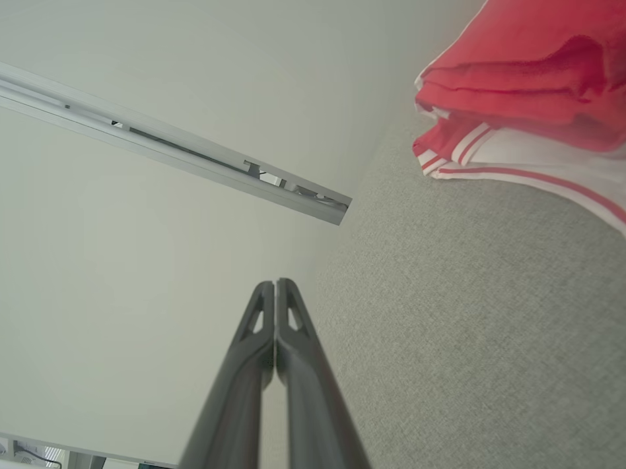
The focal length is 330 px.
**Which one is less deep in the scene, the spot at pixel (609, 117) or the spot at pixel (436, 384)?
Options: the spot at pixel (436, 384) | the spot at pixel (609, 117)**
the spot at pixel (609, 117)

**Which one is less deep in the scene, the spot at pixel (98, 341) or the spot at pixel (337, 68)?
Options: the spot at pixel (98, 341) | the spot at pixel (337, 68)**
the spot at pixel (337, 68)

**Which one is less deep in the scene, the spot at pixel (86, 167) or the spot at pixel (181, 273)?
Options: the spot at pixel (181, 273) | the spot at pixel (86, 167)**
the spot at pixel (86, 167)

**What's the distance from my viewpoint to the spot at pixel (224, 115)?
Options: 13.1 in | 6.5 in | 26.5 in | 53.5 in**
26.5 in

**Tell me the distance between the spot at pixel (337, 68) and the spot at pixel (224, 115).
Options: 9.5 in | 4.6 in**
9.5 in

